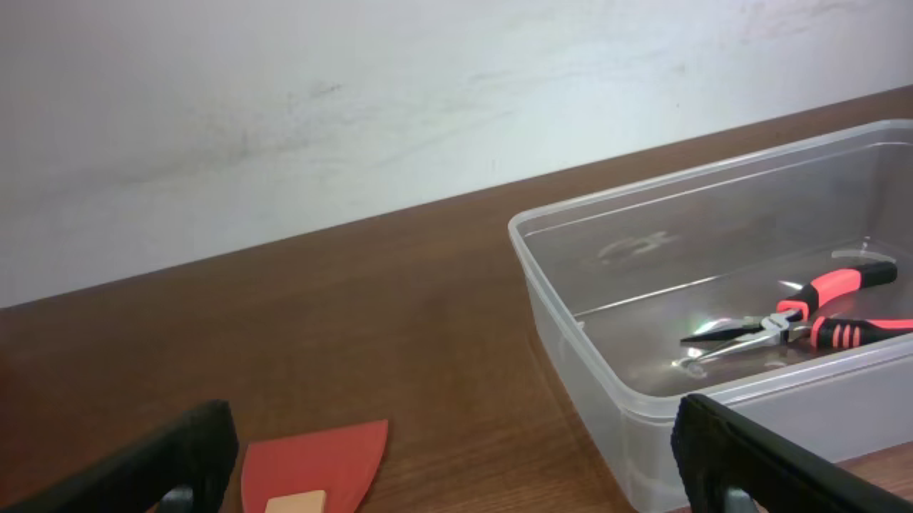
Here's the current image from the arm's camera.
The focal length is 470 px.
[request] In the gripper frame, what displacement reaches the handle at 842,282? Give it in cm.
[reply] right 27.3 centimeters, down 8.7 centimeters, forward 21.5 centimeters
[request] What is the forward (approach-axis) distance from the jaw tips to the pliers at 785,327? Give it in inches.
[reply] 7.3 inches
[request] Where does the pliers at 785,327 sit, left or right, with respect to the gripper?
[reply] right
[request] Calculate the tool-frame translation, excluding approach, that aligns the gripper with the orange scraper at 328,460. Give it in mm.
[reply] left 81 millimeters, down 171 millimeters
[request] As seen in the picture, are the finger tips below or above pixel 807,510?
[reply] above
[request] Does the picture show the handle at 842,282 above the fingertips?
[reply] yes
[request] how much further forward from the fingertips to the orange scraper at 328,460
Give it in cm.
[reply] 13.3 centimeters
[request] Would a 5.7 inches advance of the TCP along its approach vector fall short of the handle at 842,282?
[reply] yes
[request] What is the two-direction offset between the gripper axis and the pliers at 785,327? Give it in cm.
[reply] right 21.9 centimeters, down 10.5 centimeters
